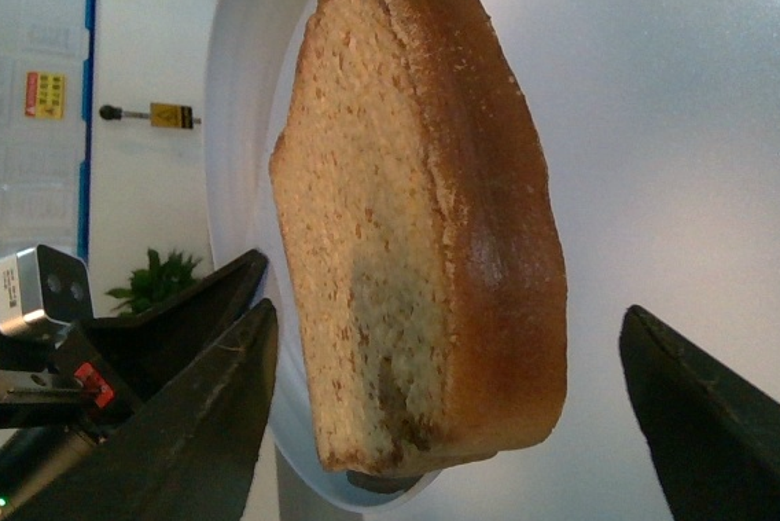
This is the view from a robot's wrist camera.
how far from the bread slice are the gripper tips right now
A. 26 millimetres
B. 44 millimetres
C. 74 millimetres
D. 15 millimetres
Answer: A. 26 millimetres
